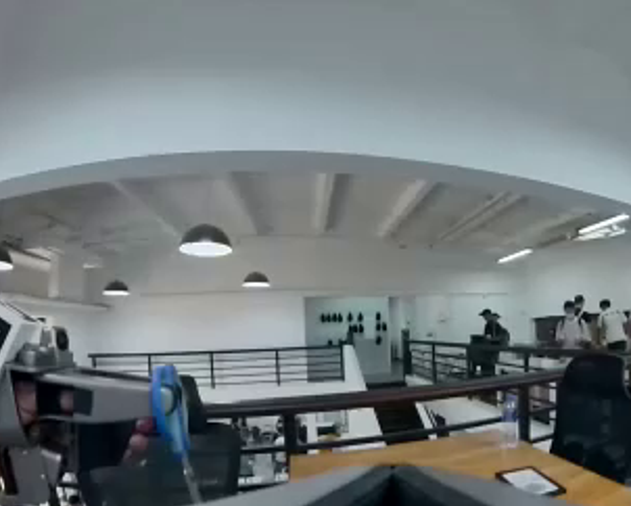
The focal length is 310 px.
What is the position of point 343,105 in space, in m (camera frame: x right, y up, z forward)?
(0.121, 0.776, 1.643)

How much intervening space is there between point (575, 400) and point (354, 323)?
5238 millimetres

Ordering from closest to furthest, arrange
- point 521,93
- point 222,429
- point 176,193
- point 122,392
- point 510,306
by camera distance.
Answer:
point 122,392
point 222,429
point 521,93
point 176,193
point 510,306

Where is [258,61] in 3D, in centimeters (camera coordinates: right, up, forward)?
(-34.3, 103.1, 168.2)

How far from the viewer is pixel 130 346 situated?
593.9cm

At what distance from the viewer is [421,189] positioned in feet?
15.13

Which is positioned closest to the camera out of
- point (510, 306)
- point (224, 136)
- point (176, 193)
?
point (224, 136)

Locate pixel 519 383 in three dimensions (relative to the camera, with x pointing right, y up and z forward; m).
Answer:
(1.073, -0.686, 1.349)

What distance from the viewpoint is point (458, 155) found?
1617 millimetres

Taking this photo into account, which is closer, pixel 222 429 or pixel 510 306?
pixel 222 429

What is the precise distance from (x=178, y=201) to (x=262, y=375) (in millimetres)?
3466

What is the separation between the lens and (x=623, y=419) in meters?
0.69

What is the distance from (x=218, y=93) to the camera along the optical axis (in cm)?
161.8

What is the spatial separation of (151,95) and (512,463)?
7.696ft

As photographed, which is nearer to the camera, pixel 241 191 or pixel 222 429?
pixel 222 429

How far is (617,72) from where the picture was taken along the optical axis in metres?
1.99

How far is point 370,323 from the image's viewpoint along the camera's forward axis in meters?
6.15

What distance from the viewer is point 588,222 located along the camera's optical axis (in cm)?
435.8

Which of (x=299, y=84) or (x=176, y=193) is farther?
(x=176, y=193)

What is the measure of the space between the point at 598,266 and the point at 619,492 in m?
5.89

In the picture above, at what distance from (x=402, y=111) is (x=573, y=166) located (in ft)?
4.11

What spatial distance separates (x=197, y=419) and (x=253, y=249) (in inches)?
217.21

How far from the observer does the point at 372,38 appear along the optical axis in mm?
1791
